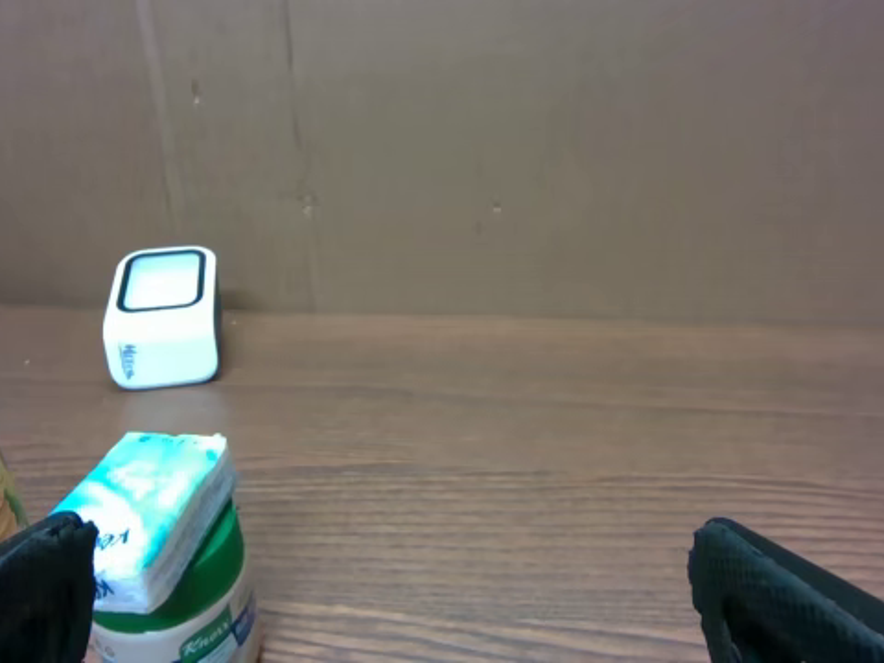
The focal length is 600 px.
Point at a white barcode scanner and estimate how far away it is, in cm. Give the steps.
Pixel: (161, 328)
Opposite edges: (105, 318), (220, 318)
Size in pixels = 220 − 105 = 115 px
Real size ≈ 9.3 cm
Depth = focal length × real size ÷ size in pixels = 600 × 9.3 ÷ 115 = 48.5 cm
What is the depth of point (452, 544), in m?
0.34
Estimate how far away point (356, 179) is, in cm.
58.8
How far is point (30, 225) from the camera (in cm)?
66.3
